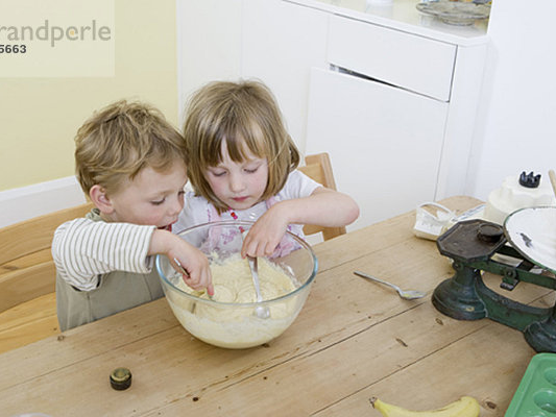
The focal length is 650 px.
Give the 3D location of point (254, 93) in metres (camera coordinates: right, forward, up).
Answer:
(-0.05, 1.32, 0.23)

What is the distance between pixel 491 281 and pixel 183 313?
0.62 metres

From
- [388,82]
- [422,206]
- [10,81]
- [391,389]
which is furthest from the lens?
[10,81]

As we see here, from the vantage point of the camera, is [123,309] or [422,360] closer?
[422,360]

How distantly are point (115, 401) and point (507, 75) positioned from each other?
1.43 m

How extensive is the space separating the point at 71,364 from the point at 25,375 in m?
0.07

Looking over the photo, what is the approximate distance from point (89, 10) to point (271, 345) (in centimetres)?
232

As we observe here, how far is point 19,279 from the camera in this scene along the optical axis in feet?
3.98

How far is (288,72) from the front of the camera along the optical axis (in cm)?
249

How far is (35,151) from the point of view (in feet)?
9.50

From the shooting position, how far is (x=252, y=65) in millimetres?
2667

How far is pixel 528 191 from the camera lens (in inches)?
49.2

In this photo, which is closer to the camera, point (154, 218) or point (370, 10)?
point (154, 218)

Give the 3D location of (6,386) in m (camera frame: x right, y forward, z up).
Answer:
(-0.39, 0.92, -0.25)

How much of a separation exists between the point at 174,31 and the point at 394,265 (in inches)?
88.1

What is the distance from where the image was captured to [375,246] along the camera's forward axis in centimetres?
136

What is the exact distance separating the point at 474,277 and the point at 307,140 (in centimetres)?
137

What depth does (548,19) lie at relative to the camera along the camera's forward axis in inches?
67.5

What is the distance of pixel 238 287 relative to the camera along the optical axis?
3.64ft

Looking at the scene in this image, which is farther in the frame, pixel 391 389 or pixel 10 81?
pixel 10 81

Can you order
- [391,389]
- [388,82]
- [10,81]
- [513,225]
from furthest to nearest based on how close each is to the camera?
1. [10,81]
2. [388,82]
3. [513,225]
4. [391,389]

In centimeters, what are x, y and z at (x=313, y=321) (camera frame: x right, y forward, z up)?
(6, 111, -19)

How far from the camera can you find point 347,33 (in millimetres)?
2159
